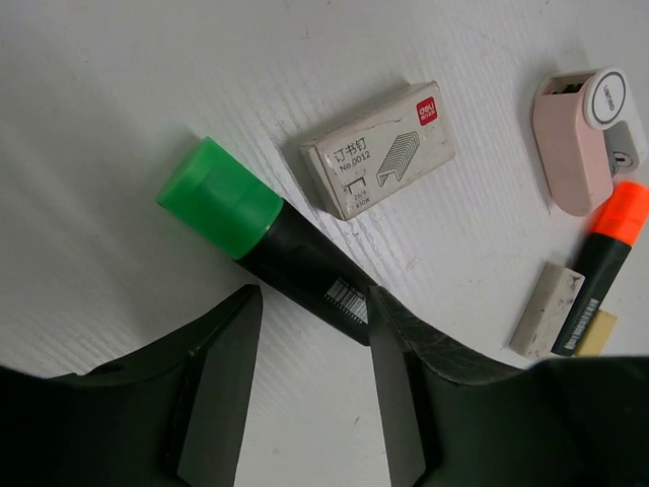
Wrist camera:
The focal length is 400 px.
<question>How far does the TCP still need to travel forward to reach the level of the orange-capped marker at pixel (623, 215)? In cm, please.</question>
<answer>6.9 cm.</answer>
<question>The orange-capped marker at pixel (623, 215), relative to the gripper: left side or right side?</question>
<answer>Right.</answer>
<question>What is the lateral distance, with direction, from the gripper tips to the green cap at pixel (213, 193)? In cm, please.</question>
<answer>2.7 cm left.</answer>
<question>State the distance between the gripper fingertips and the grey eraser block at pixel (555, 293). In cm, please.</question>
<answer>14.3 cm.</answer>
